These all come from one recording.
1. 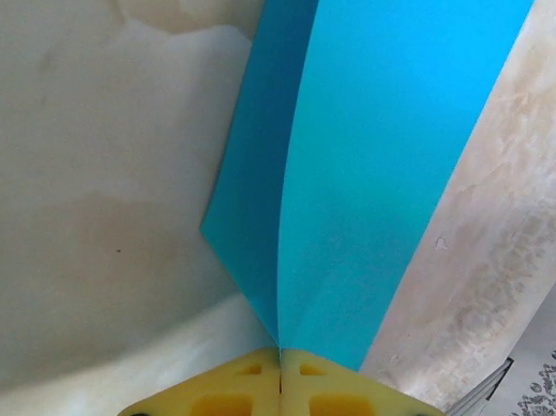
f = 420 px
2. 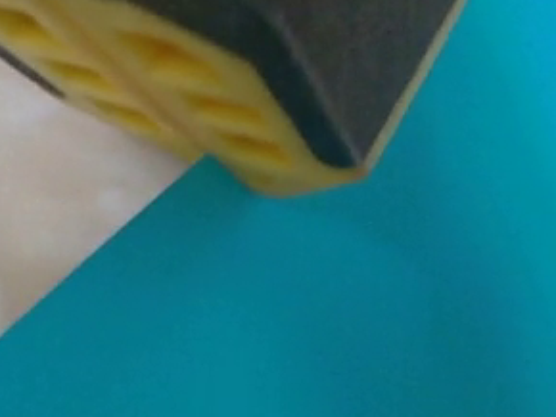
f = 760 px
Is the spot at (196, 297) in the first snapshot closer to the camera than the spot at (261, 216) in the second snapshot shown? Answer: yes
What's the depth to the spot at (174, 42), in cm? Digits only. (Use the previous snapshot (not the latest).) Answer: 6.8
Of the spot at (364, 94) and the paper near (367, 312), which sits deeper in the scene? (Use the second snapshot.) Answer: paper near (367, 312)
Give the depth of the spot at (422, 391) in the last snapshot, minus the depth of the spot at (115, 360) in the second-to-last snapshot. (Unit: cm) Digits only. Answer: 6.0
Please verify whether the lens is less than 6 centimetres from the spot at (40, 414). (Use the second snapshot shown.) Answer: no
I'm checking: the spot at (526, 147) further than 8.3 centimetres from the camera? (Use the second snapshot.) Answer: yes
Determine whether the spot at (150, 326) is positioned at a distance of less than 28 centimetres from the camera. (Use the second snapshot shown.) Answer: yes
